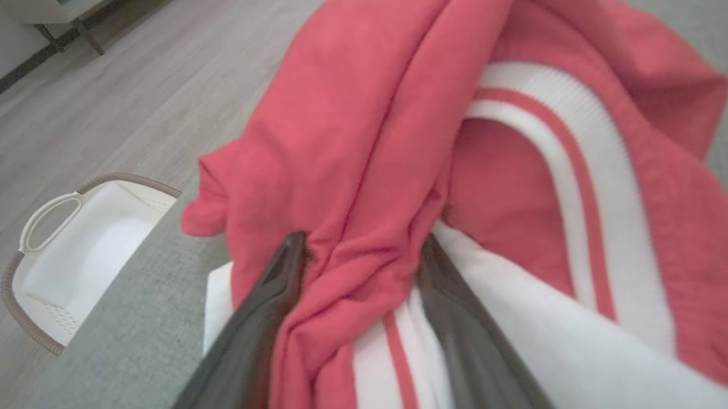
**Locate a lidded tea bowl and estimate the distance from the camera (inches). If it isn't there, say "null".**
null

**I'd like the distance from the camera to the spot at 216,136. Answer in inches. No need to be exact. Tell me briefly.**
Roughly 30 inches from the viewpoint.

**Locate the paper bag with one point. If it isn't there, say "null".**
null

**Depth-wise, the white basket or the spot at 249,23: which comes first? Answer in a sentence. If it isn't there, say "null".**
The nearer one is the white basket.

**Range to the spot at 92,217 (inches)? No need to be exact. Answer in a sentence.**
It's roughly 20 inches from the lens.

